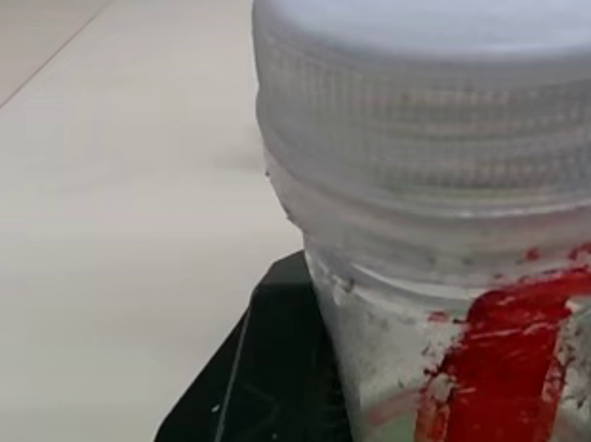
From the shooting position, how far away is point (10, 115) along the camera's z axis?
474 millimetres

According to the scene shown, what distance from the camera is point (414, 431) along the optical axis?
0.069 m

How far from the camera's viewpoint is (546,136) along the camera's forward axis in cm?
5.0

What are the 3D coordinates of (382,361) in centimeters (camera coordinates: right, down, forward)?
(0.8, 1.2, 6.6)

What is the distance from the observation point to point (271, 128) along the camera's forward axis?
0.060m

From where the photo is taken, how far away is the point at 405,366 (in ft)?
0.212

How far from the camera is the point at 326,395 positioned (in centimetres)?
6.5

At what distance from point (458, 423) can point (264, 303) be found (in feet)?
0.070

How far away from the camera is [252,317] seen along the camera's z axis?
0.072 m

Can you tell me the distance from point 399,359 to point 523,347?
1.1 centimetres

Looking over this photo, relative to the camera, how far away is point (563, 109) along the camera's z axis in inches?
1.96

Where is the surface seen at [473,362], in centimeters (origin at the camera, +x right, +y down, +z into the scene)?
(1.5, 1.2, 6.1)

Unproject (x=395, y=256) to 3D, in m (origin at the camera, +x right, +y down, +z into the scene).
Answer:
(0.008, 0.003, 0.057)

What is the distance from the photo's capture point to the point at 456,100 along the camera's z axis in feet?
0.164
